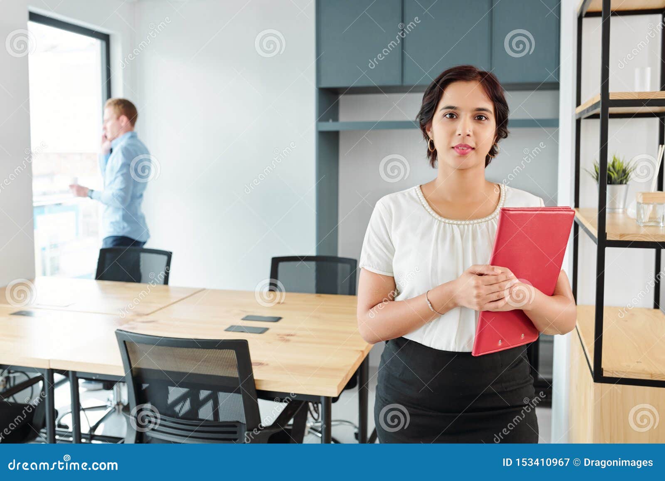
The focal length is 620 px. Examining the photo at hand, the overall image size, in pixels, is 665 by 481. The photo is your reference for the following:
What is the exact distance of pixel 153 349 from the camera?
1.89m

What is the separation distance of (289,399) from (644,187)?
170cm

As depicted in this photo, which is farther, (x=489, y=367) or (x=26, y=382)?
(x=26, y=382)

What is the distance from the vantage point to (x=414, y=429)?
1.41m

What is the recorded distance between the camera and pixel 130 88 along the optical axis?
16.0ft

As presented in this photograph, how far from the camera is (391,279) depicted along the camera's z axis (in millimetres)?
1430

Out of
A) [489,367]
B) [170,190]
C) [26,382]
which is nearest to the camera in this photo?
[489,367]

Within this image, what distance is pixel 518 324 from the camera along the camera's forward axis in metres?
1.39

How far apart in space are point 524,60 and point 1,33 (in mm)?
2960

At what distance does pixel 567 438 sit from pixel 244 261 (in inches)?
114

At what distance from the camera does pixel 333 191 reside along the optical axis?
438 centimetres

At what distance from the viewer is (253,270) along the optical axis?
482 centimetres

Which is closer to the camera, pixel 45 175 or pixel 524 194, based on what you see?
pixel 524 194

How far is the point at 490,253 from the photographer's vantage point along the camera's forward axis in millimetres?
1386

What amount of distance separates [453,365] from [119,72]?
4.19m

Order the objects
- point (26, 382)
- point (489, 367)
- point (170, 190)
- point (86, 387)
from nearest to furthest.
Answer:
point (489, 367) < point (26, 382) < point (86, 387) < point (170, 190)

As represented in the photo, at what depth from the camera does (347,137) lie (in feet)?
14.5

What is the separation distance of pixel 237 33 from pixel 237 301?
2433 millimetres

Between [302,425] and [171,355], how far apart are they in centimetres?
57

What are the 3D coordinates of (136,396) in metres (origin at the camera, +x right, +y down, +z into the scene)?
(-0.63, 0.50, 1.99)

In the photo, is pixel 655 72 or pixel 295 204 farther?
pixel 295 204

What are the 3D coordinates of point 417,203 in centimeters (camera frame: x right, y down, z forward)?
(20, -9, 144)

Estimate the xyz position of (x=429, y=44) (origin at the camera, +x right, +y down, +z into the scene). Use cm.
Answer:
(58, -117, 371)
